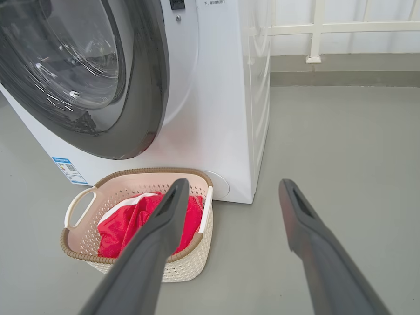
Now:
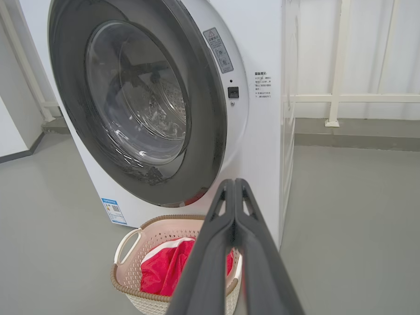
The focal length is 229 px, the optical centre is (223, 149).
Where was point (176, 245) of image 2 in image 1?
[136, 202]
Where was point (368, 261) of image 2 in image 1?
[346, 201]
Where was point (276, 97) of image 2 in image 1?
[232, 2]
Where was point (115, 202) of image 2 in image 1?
[68, 161]
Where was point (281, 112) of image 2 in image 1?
[242, 24]
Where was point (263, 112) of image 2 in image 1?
[218, 26]
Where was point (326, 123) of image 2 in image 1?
[307, 59]
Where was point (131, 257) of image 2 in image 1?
[86, 219]
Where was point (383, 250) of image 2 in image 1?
[363, 189]
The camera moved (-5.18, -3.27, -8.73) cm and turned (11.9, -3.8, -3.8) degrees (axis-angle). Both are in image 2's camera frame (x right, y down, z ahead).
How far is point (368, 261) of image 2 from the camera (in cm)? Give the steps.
Same point in image 1: (346, 201)
Lens distortion: small
Corrected for the turn = (346, 201) rotated by (-11.9, 3.8, 3.8) degrees = (371, 268)
Disparity in y = 268 - 261 = 7 px, too small to triangulate
Depth ≈ 58.1 cm
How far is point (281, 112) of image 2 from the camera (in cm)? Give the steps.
Same point in image 1: (242, 24)
Lens distortion: small
Corrected for the turn = (242, 24) rotated by (-11.9, 3.8, 3.8) degrees = (261, 81)
Disparity in y = 81 - 112 = -31 px
Pixels from centre = 81 - 149 = -68 px
Depth = (focal length × move down - pixels from centre × move ahead) / disparity = (229 × (-3.27) - (-68) × (-8.73)) / (-31) = (-748.83 - 593.64) / (-31) = -1342.47 / (-31) = 43.3 cm
